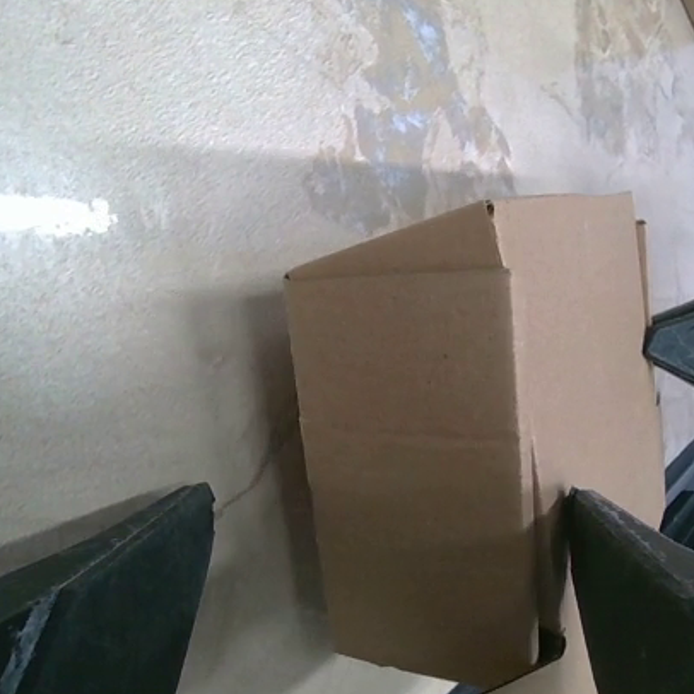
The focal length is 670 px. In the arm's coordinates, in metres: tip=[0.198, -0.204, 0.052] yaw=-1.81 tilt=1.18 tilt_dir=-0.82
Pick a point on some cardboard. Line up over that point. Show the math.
Cardboard: at (476, 380)
Going straight down, the gripper lands at: (387, 503)
Offset right in the picture ~ -0.010 m, ignoring height (the point only appears right of the landing spot because of the viewpoint)
Offset up in the picture ~ 0.026 m
Picture right, in the arm's axes = (cos(yaw), sin(yaw)) = (cos(-1.81), sin(-1.81)) = (-0.237, -0.972)
Picture up, in the arm's axes = (-sin(yaw), cos(yaw)) = (0.972, -0.237)
Move = offset right * picture right + offset up * picture up = -0.010 * (-0.237, -0.972) + 0.026 * (0.972, -0.237) = (0.028, 0.004) m
New position = tip + move = (0.198, -0.204) + (0.028, 0.004) = (0.226, -0.200) m
Distance to move = sqrt(0.028**2 + 0.004**2) = 0.028 m
Lined up before the move (within 0.02 m)? 0.028 >= 0.02, so no
